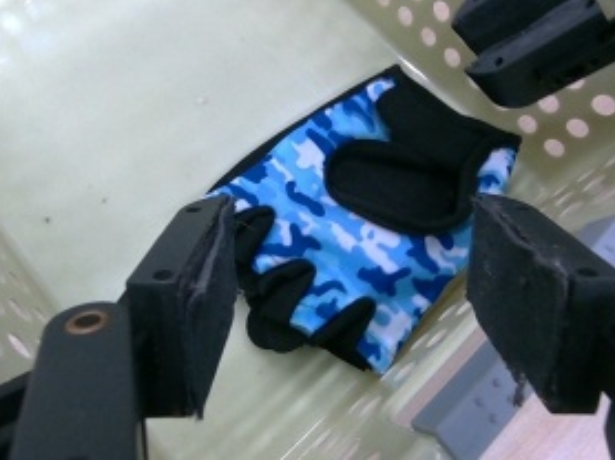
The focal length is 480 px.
### Please check if the blue camouflage glove's width goes beyond 5.5 cm.
Yes

### Can you see whether the basket or the blue camouflage glove is farther from the camera?
The basket

### What's the spatial distance between the basket at x=80, y=63 and the blue camouflage glove at x=352, y=189? Report lengths in centimetres.
14.1 cm

